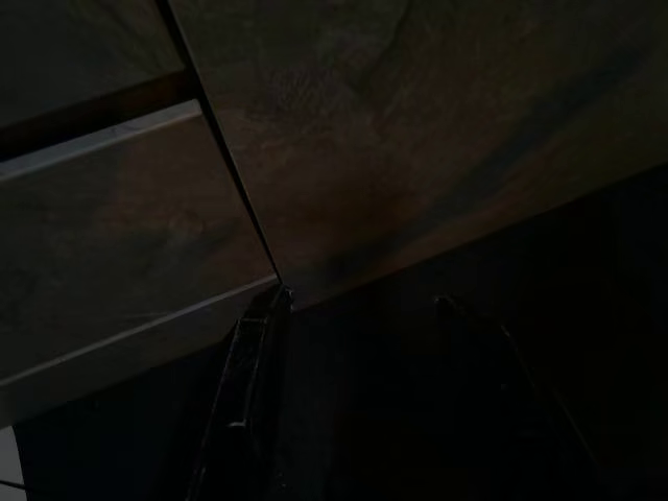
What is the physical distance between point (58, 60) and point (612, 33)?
24.4 cm

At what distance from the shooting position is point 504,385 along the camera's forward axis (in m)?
0.077

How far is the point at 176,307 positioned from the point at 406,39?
0.293 metres

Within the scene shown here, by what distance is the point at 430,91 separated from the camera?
196mm

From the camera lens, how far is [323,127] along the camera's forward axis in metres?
0.188

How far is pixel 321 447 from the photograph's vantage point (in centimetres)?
68.6

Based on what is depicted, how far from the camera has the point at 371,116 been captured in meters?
0.195

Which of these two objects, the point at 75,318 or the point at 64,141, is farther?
the point at 75,318

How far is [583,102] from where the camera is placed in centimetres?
29.0

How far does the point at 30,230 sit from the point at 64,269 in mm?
49

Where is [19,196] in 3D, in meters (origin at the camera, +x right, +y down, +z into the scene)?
(-0.112, -0.019, 0.149)

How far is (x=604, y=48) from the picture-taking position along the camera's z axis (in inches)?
8.89

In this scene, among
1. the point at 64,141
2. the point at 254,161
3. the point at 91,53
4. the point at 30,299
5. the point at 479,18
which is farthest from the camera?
the point at 30,299

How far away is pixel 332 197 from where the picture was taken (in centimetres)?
27.1

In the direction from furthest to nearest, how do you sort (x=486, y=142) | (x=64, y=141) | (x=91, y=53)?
(x=486, y=142) > (x=64, y=141) > (x=91, y=53)

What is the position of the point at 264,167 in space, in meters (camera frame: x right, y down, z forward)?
(-0.034, -0.039, 0.198)

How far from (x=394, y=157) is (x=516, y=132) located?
0.104 metres

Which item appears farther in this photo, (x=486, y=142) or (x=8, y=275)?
(x=486, y=142)

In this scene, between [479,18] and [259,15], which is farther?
[479,18]

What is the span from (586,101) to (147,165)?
0.282m

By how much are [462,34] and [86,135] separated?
0.470 feet

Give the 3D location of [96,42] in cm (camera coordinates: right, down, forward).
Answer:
(-6.1, -5.3, 10.7)

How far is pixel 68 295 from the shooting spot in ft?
0.805
